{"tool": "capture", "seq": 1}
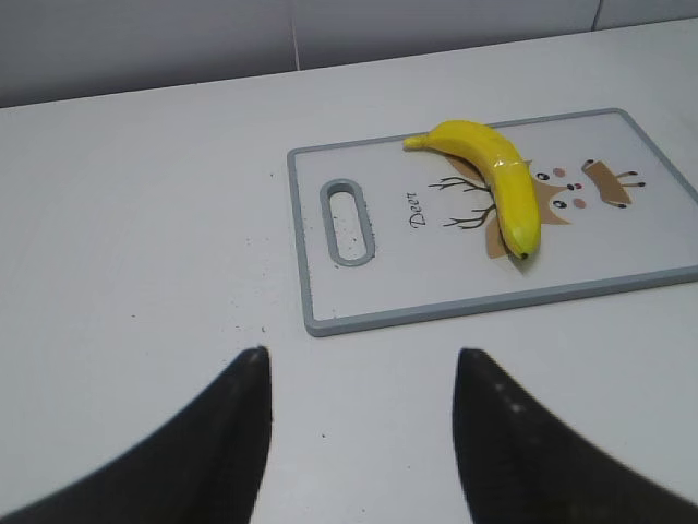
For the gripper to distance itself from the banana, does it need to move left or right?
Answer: left
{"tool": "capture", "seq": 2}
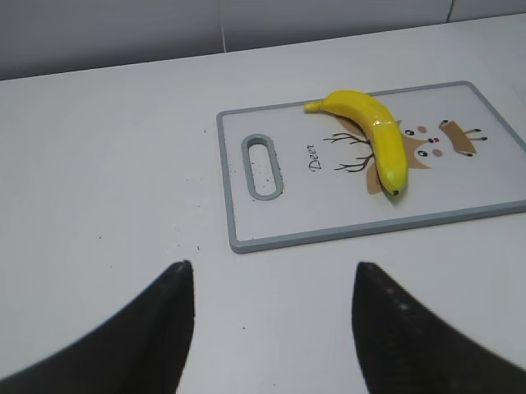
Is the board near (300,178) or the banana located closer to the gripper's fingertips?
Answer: board
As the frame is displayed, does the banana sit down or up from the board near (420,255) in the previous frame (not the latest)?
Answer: up
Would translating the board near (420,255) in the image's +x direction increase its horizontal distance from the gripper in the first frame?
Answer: yes
